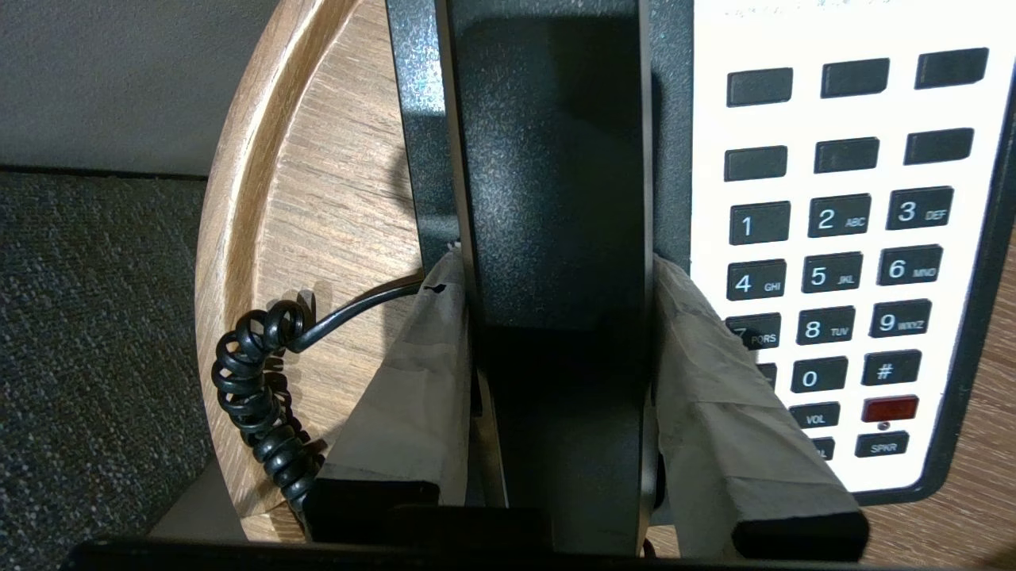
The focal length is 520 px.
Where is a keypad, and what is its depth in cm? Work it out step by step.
Pixel: (837, 216)
Edge pixels: (810, 218), (868, 213)
Size in pixels = sqrt((868 - 810)**2 + (218 - 213)**2) = 58 px
Real size ~ 1.6 cm
Depth = focal length * real size / size in pixels = 520 * 1.6 / 58 = 14.3 cm
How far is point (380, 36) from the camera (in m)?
0.166
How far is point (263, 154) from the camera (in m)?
0.173
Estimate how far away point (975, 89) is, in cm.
13.6
